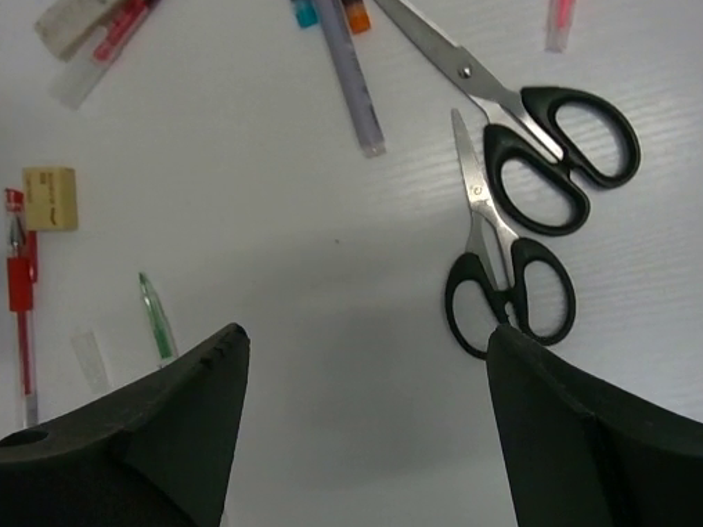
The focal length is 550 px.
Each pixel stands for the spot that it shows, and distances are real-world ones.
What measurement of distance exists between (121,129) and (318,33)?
0.113 meters

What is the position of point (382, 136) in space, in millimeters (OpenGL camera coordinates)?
(15, 59, -252)

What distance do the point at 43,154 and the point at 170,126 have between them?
74 millimetres

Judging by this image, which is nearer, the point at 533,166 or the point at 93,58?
the point at 533,166

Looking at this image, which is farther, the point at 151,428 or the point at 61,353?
the point at 61,353

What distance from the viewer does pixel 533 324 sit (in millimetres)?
249

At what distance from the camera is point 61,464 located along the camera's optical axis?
0.062 meters

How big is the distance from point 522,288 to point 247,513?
0.183 m

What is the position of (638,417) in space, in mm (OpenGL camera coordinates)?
(43, -23, -80)

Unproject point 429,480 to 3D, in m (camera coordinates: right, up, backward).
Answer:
(0.038, -0.107, -0.267)

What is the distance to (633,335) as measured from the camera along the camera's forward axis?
241 millimetres

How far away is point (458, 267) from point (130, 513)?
0.639ft

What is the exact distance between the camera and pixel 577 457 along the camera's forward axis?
8.3 centimetres

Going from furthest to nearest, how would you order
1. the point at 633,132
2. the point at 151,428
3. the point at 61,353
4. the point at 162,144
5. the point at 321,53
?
1. the point at 61,353
2. the point at 162,144
3. the point at 321,53
4. the point at 633,132
5. the point at 151,428

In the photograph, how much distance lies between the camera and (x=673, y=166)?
0.231 m

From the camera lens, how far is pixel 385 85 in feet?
0.830

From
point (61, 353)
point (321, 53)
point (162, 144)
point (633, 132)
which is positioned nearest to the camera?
point (633, 132)

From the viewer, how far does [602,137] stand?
0.235m

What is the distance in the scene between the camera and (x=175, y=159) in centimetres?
27.7

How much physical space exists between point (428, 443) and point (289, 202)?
13.6cm

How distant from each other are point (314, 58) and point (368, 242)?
0.092 metres

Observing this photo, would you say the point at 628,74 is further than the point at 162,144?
No

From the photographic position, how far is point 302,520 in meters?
0.282
